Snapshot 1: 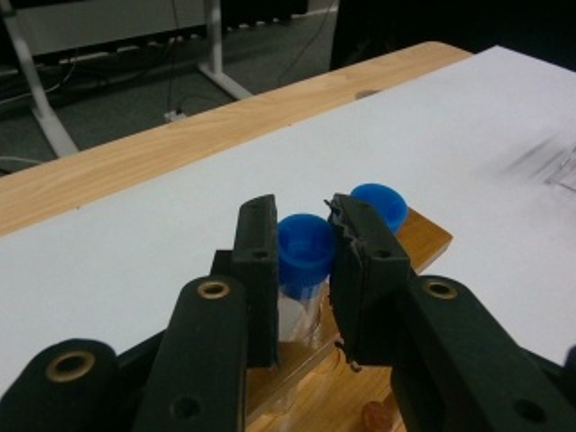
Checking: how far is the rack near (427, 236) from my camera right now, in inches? Looks like 6.1 in.
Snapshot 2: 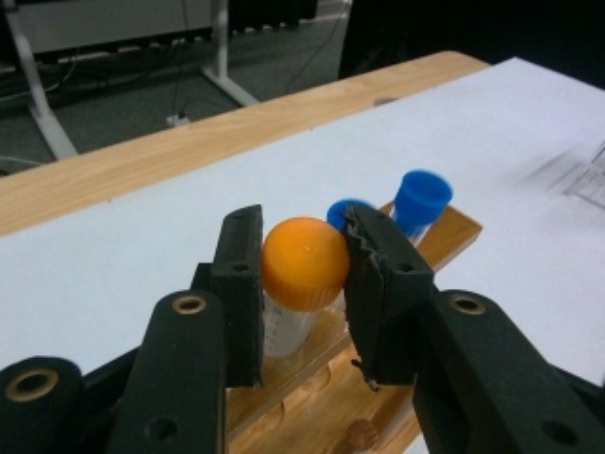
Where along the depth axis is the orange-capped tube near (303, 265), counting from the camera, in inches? Roughly 3.3 in.
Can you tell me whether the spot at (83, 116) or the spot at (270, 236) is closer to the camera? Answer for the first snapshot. The spot at (270, 236) is closer.
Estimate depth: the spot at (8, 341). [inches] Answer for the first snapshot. Depth: 7.5 in.
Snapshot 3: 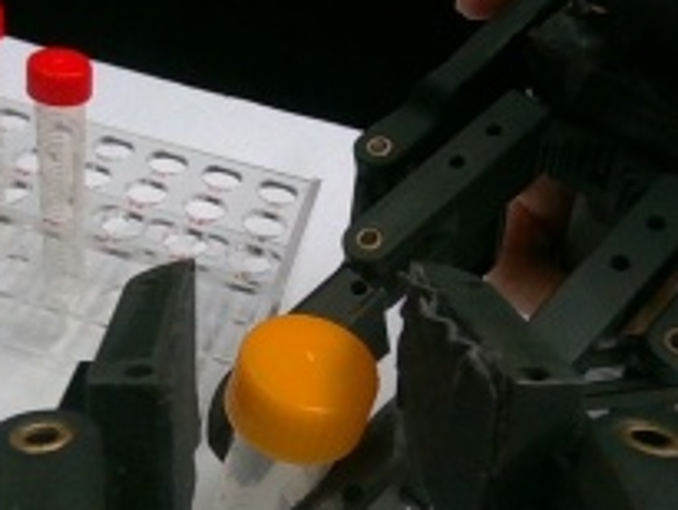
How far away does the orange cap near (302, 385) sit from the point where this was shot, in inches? 3.9 in from the camera.
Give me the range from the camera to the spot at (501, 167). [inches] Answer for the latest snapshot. That's 6.0 in.
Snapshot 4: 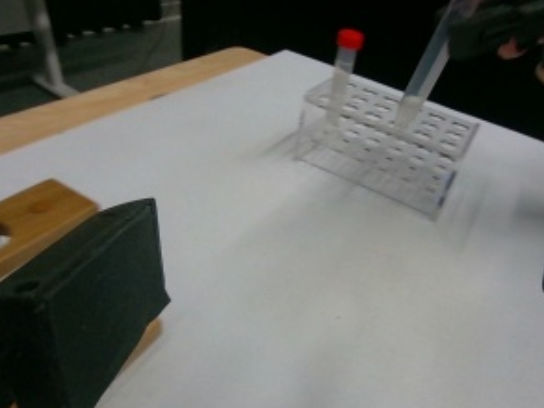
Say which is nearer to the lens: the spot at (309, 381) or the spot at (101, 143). The spot at (309, 381), it seems.
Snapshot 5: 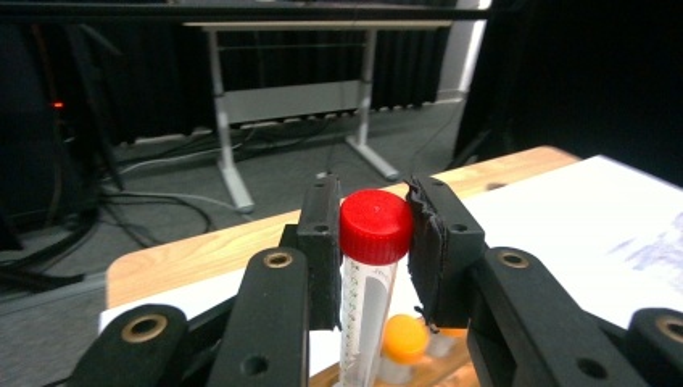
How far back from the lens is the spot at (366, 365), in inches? Depth: 5.1 in.
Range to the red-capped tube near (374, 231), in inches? The red-capped tube near (374, 231) sits about 3.3 in away.
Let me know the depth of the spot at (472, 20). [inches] 50.6 in, roughly.
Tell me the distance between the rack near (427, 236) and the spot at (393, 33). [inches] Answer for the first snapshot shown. ~58.3 in
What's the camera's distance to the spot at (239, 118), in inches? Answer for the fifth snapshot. It's about 65.0 in away.
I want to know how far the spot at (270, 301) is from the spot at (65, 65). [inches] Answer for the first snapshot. About 80.0 in, straight-line.
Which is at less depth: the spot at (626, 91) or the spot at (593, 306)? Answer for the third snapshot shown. The spot at (593, 306), by the look of it.
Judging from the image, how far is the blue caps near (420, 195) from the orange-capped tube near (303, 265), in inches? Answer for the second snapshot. roughly 2.5 in
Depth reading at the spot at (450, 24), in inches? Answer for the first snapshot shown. The spot at (450, 24) sits about 45.8 in away.
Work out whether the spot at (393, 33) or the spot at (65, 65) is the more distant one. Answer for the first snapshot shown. The spot at (65, 65), it's more distant.
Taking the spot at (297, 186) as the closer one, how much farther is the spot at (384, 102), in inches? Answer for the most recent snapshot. That's about 32.6 in.
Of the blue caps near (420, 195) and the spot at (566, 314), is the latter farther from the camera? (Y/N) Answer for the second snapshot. Y.
